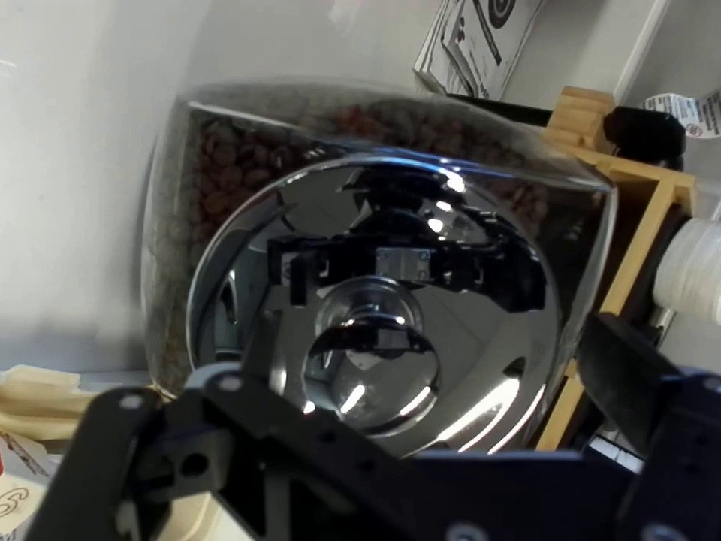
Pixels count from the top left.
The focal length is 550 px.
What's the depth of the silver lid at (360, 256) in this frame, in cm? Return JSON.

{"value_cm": 19.1}

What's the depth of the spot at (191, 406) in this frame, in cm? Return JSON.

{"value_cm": 11.2}

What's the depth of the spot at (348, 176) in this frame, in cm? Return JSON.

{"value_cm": 18.7}

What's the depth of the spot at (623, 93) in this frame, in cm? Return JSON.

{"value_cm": 48.4}

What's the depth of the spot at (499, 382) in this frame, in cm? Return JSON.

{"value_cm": 20.6}

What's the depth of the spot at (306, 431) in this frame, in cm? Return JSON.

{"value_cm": 9.2}

